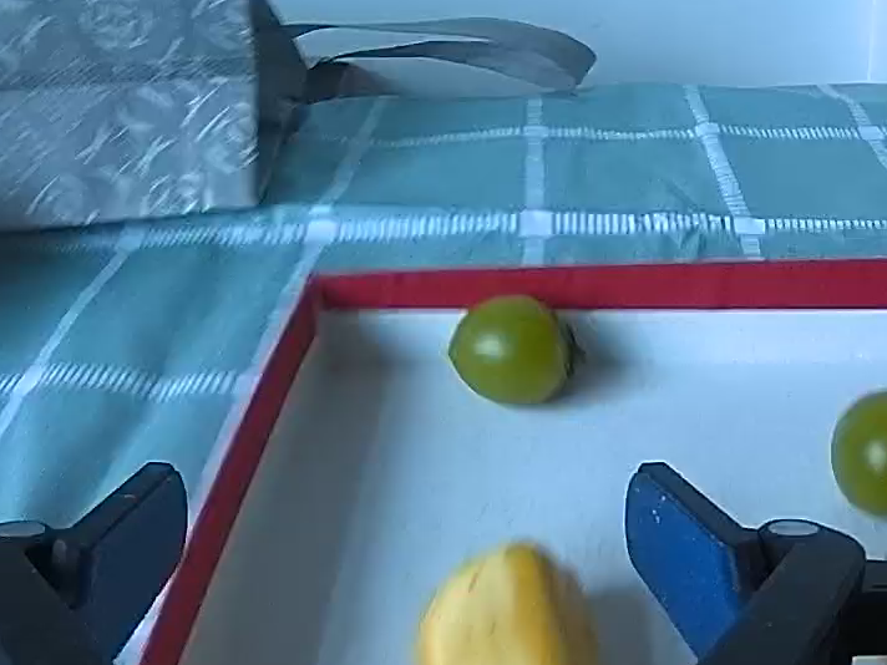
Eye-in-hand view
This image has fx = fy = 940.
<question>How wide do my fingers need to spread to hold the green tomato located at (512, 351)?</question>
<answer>3.6 centimetres.</answer>
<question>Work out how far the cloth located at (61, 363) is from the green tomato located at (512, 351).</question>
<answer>16.8 centimetres.</answer>
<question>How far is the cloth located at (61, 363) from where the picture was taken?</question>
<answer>32.7 centimetres.</answer>
